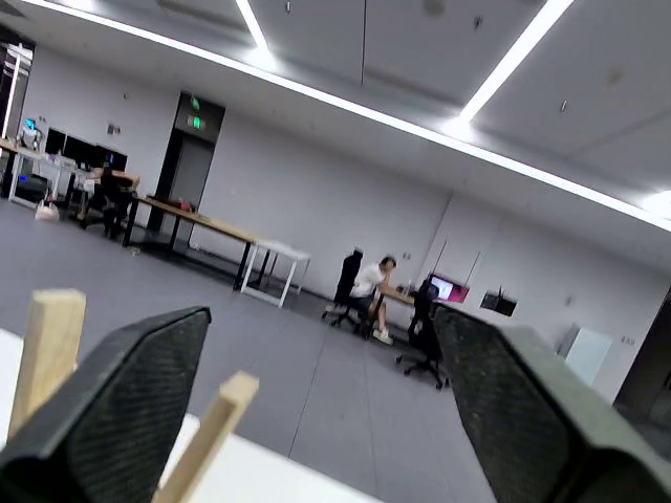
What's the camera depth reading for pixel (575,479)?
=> 50 millimetres
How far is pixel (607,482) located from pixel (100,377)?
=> 85 millimetres
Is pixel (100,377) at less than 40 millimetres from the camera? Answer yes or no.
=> no
